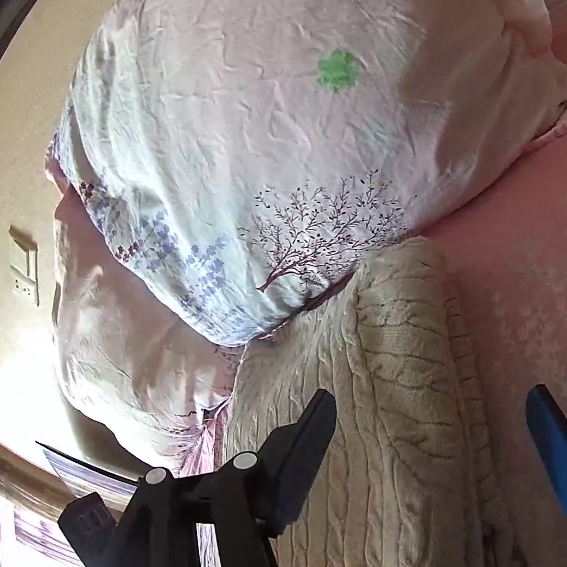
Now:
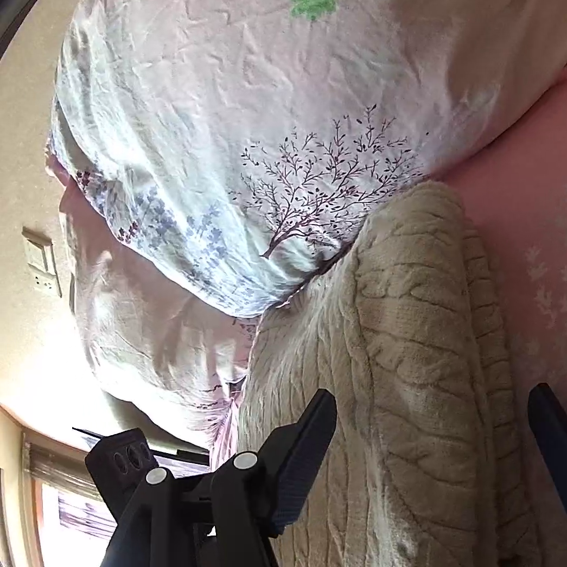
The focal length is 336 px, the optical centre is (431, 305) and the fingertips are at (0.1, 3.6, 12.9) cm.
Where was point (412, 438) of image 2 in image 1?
[412, 428]
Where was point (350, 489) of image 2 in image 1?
[350, 480]
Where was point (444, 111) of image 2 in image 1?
[431, 179]
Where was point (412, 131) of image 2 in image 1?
[404, 193]
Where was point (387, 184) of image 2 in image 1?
[378, 235]
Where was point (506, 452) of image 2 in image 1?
[481, 446]
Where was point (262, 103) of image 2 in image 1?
[282, 155]
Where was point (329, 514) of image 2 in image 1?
[329, 505]
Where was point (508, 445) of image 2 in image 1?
[481, 441]
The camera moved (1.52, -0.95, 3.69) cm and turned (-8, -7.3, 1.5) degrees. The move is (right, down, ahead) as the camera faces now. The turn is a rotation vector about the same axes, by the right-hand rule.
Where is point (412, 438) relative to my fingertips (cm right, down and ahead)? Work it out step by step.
Same point in image 1: (412, 428)
Lens distortion: small
Corrected for the turn = (412, 428) rotated by (8, 7.3, -1.5) degrees = (457, 377)
Shift in y = 377 - 438 = -61 px
Pixels from centre = 377 - 305 = 72 px
Depth = (focal length · move down - pixels from centre · move ahead) / shift = (336 · (-0.95) - 72 · 3.69) / (-61) = (-319.2 - 265.68) / (-61) = -584.88 / (-61) = 9.6 cm
Right of the camera ≈ -0.6 cm
Down from the camera ≈ 4.0 cm
Offset = (right, down, depth) - fingertips = (-0.6, 4.0, 9.6) - (0.1, 3.6, 12.9) = (-0.7, 0.4, -3.3) cm
Between the fingers? maybe
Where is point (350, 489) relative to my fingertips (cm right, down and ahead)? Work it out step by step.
Same point in image 1: (350, 480)
Lens distortion: noticeable, but triangulation still works here
Corrected for the turn = (350, 480) rotated by (8, 7.3, -1.5) degrees = (401, 423)
Shift in y = 423 - 489 = -66 px
Pixels from centre = 423 - 305 = 118 px
Depth = (focal length · move down - pixels from centre · move ahead) / shift = (336 · (-0.95) - 118 · 3.69) / (-66) = (-319.2 - 435.42) / (-66) = -754.62 / (-66) = 11.4 cm
Right of the camera ≈ -3.2 cm
Down from the camera ≈ 7.2 cm
Offset = (right, down, depth) - fingertips = (-3.2, 7.2, 11.4) - (0.1, 3.6, 12.9) = (-3.3, 3.6, -1.5) cm
Between the fingers? no
